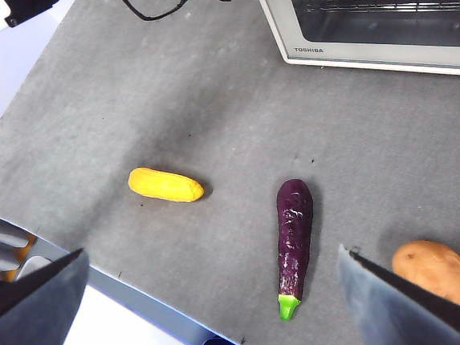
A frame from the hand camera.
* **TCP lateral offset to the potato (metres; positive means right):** +0.20
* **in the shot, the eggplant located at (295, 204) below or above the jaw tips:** above
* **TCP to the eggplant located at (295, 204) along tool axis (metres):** 0.28
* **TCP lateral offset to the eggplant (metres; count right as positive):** +0.09
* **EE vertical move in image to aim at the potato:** down
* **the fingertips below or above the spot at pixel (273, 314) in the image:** above
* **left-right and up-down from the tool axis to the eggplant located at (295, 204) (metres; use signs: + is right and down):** [+0.09, +0.10]
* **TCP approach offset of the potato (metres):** 0.17
